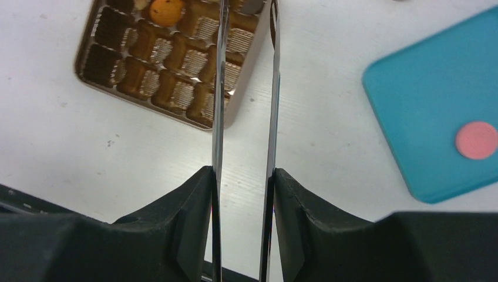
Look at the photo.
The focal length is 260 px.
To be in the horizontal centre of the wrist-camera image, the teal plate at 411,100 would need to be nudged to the left.
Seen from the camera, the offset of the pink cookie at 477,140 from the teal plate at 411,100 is 7.1 centimeters to the right, 4.8 centimeters down and 0.9 centimeters back.
